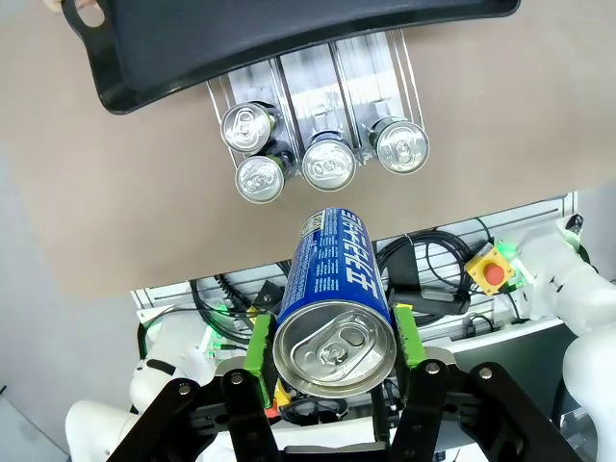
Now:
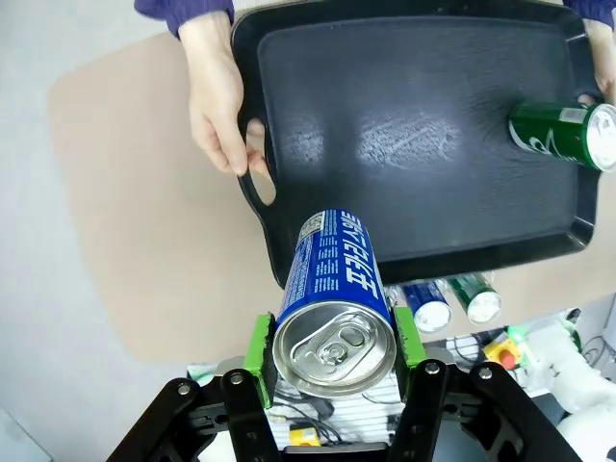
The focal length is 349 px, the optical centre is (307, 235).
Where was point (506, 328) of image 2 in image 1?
[492, 240]
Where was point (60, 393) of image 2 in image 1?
[65, 381]
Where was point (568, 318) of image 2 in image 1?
[568, 226]
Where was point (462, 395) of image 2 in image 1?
on the gripper
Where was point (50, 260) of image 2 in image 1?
[39, 242]
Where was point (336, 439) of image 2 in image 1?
hidden
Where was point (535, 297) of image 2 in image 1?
[509, 178]
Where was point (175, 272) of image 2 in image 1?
[89, 185]
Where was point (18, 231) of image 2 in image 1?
[8, 218]
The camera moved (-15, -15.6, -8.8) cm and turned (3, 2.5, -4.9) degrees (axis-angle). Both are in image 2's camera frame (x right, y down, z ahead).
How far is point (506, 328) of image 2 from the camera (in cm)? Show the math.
In image 1: (492, 240)
Lens distortion: too large to triangulate
Depth ≈ 75.3 cm
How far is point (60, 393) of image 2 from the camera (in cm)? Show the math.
In image 1: (65, 381)
Lens distortion: too large to triangulate
Depth ≈ 207.7 cm
